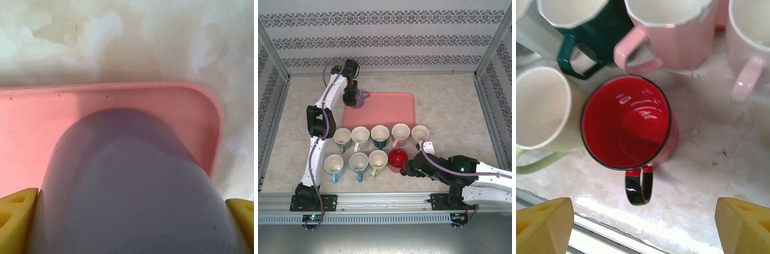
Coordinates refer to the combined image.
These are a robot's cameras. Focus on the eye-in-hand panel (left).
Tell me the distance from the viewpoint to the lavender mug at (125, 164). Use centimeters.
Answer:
roughly 7.7 centimeters
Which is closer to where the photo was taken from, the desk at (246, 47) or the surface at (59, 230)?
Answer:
the surface at (59, 230)
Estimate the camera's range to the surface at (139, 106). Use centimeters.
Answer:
roughly 12.0 centimeters
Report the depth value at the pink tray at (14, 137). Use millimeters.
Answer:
roughly 114 millimeters
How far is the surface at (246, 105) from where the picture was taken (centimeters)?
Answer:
roughly 13.8 centimeters
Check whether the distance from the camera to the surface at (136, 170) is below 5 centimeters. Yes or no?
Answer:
no
